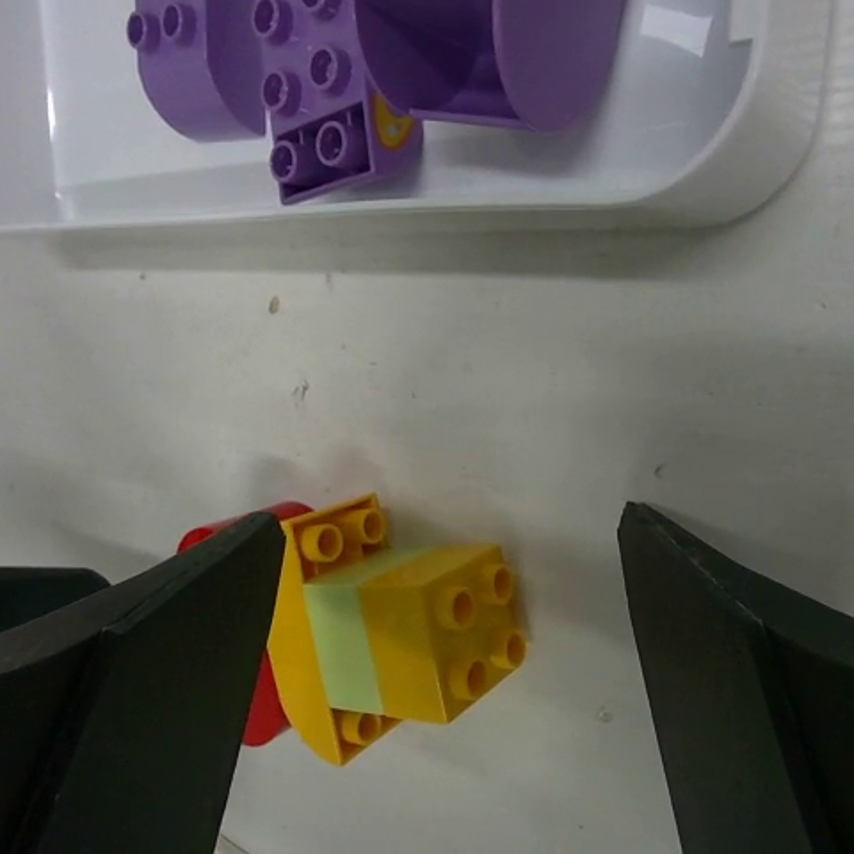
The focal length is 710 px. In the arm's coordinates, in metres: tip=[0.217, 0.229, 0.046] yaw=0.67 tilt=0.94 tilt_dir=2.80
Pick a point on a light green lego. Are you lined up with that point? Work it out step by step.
Light green lego: pixel (335, 612)
Spot straight below the gripper: (515, 501)
Error right in the image ≈ -0.031 m
Error up in the image ≈ -0.024 m
Image right, in the arm's axes = (cos(yaw), sin(yaw)) = (cos(0.67), sin(0.67)) = (0.784, 0.621)
Image up, in the arm's axes = (-sin(yaw), cos(yaw)) = (-0.621, 0.784)
Move = error right · image right + error up · image up = -0.031 · (0.784, 0.621) + (-0.024) · (-0.621, 0.784) = (-0.009, -0.038) m
Goal = tip + move = (0.217, 0.229) + (-0.009, -0.038) = (0.208, 0.191) m
Distance to move = √((-0.009)² + (-0.038)²) = 0.039 m
Lined up (within 0.02 m)? 0.039 ≥ 0.02, so no
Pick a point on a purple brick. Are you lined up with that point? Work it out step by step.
Purple brick: pixel (196, 45)
Spot straight below the gripper: (515, 501)
Error right in the image ≈ -0.076 m
Error up in the image ≈ 0.114 m
Image right, in the arm's axes = (cos(yaw), sin(yaw)) = (cos(0.67), sin(0.67)) = (0.784, 0.621)
Image up, in the arm's axes = (-sin(yaw), cos(yaw)) = (-0.621, 0.784)
Move = error right · image right + error up · image up = -0.076 · (0.784, 0.621) + 0.114 · (-0.621, 0.784) = (-0.130, 0.042) m
Goal = tip + move = (0.217, 0.229) + (-0.130, 0.042) = (0.087, 0.271) m
Distance to move = √((-0.130)² + 0.042²) = 0.137 m
Lined up (within 0.02 m)? 0.137 ≥ 0.02, so no
